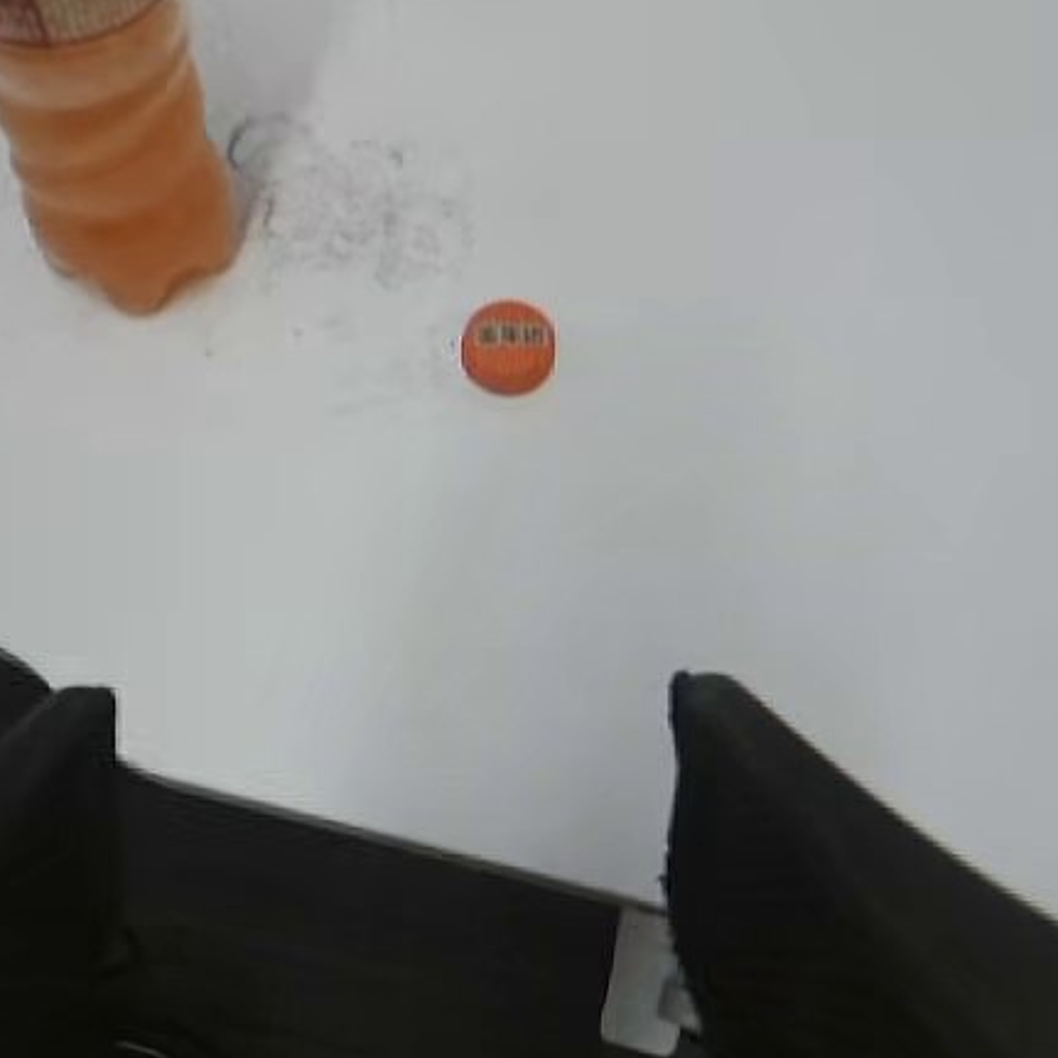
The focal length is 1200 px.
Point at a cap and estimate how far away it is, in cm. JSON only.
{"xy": [511, 349], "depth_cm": 36.4}
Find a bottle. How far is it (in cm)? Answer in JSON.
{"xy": [119, 170], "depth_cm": 32.4}
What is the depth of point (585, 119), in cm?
41.8
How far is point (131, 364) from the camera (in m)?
0.374
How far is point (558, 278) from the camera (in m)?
0.391
